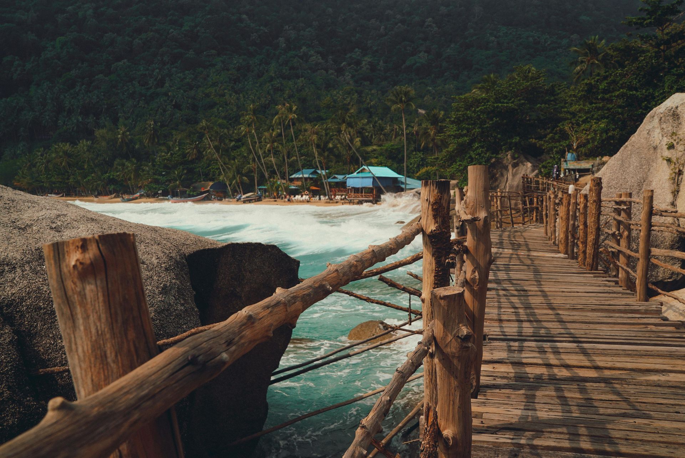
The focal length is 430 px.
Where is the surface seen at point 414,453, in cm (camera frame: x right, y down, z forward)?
(76, 235, 454)

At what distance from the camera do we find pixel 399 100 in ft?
125

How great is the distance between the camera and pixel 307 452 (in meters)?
4.99

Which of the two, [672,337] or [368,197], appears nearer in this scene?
[672,337]

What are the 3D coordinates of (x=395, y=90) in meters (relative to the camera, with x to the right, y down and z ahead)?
(4.78, -12.56, 39.38)

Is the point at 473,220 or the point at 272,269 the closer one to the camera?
the point at 473,220

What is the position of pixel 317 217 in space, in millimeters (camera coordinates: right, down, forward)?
(-1845, -877, 31797)

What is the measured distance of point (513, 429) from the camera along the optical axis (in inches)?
107

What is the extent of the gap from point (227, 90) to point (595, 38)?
59.9 metres

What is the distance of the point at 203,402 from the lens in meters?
3.46

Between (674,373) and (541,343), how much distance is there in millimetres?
1017

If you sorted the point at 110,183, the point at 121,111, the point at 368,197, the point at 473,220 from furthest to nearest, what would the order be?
the point at 121,111 > the point at 110,183 > the point at 368,197 > the point at 473,220

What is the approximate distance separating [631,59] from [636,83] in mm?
3506

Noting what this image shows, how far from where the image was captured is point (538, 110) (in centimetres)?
2525

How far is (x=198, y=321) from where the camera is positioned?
10.6 feet

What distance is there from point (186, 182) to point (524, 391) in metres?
58.6

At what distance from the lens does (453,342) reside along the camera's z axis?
191 cm

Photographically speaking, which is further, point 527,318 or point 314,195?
point 314,195

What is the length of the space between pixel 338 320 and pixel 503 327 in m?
5.72

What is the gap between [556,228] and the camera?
1166 cm

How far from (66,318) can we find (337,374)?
6653 mm

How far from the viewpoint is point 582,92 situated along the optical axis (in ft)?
66.9

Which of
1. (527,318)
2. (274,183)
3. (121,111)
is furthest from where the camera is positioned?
(121,111)
